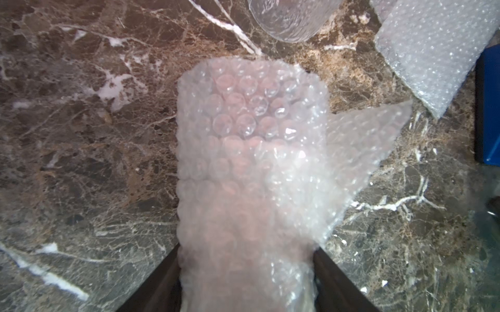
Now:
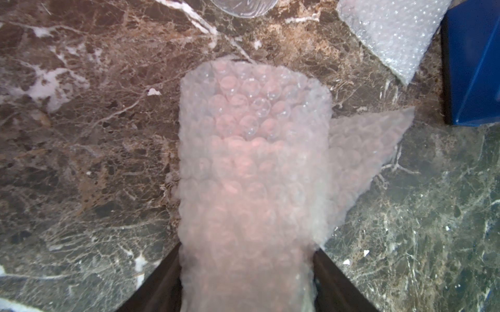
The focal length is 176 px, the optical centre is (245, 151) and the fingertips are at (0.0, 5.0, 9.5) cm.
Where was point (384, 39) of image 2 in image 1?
[418, 73]
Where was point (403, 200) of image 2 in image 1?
[426, 234]
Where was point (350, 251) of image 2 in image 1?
[368, 279]
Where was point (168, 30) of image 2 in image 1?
[219, 48]
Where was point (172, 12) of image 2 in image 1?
[224, 32]
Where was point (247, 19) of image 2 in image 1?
[289, 44]
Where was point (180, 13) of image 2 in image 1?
[231, 34]
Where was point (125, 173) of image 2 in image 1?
[168, 173]
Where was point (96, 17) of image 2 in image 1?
[161, 32]
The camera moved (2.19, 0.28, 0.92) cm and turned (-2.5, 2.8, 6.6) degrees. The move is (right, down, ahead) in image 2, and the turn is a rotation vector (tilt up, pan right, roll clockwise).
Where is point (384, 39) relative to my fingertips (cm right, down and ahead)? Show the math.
In image 1: (418, 73)
Lens distortion: small, but non-square pixels can throw off triangulation
Depth ≈ 20.5 cm
Right of the camera ≈ 16.3 cm
Down from the camera ≈ -12.2 cm
Offset = (right, down, depth) - fingertips = (16.3, -12.2, 20.5) - (0.0, 5.0, 9.5) = (16.3, -17.2, 11.0) cm
Would closing now pinch that exact spot? no
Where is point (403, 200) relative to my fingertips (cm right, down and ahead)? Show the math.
In image 1: (426, 234)
Lens distortion: small
Corrected for the turn = (426, 234) rotated by (2.5, -2.8, -6.6) degrees = (414, 202)
Parallax in x = 414 - 403 = 11 px
Pixels from centre = 414 - 245 = 169 px
Depth = (focal length · move right - pixels from centre · move ahead) / parallax = (176 · 2.19 - 169 · 0.92) / 11 = (385.44 - 155.48) / 11 = 229.96 / 11 = 20.9 cm
Right of the camera ≈ 18.8 cm
Down from the camera ≈ 5.6 cm
Offset = (right, down, depth) - fingertips = (18.8, 5.6, 20.9) - (0.0, 5.0, 9.5) = (18.8, 0.6, 11.4) cm
Would closing now pinch that exact spot? no
